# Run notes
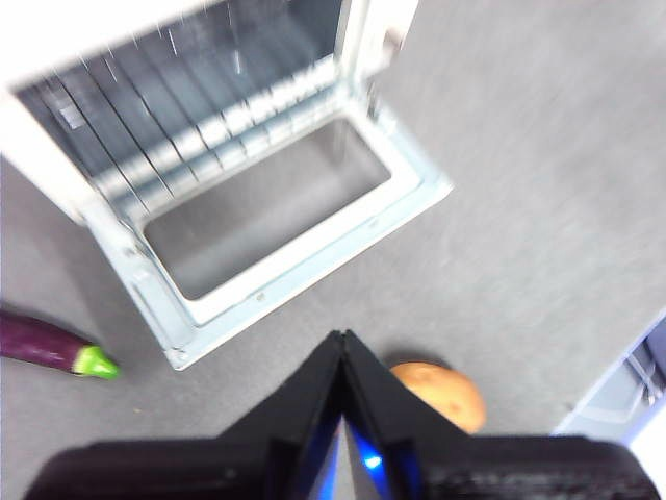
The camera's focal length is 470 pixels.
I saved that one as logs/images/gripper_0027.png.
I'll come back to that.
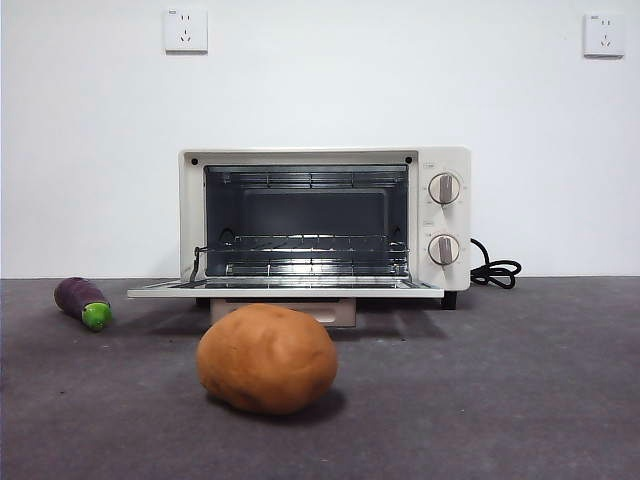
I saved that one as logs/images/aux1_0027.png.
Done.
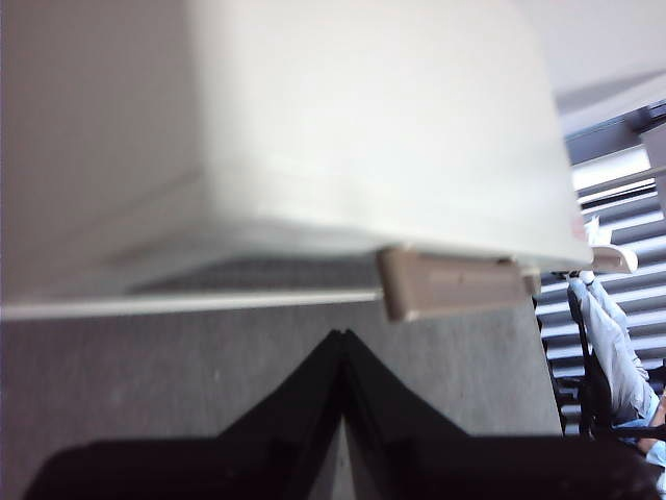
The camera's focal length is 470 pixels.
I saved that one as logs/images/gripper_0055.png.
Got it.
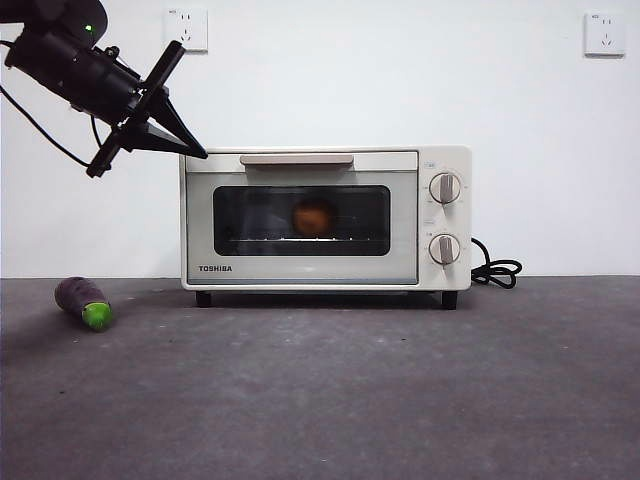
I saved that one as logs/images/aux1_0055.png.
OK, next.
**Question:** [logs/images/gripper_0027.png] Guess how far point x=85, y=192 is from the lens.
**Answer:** 383 mm

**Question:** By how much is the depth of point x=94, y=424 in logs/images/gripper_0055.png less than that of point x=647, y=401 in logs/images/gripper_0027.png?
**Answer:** 205 mm

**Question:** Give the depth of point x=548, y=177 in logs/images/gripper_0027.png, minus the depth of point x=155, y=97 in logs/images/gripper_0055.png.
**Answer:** 407 mm

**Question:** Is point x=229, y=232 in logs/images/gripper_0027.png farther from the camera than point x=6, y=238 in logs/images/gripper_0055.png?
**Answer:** yes

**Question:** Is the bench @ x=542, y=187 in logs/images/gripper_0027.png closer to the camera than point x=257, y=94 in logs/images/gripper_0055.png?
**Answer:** no

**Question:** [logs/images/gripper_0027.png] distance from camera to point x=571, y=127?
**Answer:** 542 mm

